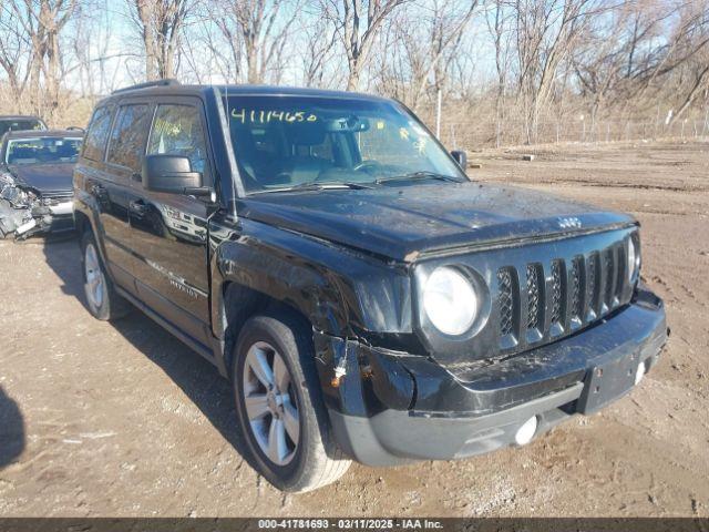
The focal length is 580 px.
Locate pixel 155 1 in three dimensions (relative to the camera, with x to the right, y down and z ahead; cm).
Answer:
(-548, -728, 1605)

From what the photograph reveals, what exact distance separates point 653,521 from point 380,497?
48.6 inches

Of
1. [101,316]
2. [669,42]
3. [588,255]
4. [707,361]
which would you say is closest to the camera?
[588,255]

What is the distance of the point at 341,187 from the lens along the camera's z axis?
10.7 ft

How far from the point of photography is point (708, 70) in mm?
44844

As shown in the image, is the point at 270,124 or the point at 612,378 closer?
the point at 612,378

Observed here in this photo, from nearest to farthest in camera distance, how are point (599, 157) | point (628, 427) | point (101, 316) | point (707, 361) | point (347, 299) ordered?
1. point (347, 299)
2. point (628, 427)
3. point (707, 361)
4. point (101, 316)
5. point (599, 157)

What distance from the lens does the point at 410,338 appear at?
7.17 feet

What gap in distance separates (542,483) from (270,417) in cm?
139

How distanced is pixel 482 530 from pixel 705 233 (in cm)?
737

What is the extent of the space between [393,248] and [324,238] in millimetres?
385

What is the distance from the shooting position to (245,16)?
18703mm

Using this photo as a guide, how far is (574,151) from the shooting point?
27719 millimetres

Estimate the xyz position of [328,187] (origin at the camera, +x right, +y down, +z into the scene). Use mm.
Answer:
(-145, -435, 3242)

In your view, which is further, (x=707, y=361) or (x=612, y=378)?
(x=707, y=361)

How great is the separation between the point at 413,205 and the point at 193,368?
2325 mm

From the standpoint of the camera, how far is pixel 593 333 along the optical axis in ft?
8.57

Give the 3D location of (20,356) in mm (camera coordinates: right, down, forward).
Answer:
(-2612, 706, 4555)

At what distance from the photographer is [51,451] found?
324 centimetres

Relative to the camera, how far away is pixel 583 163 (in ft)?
68.1

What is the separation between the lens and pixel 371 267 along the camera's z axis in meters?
2.24

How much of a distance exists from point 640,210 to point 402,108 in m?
7.41

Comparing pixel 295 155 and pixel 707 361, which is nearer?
pixel 295 155
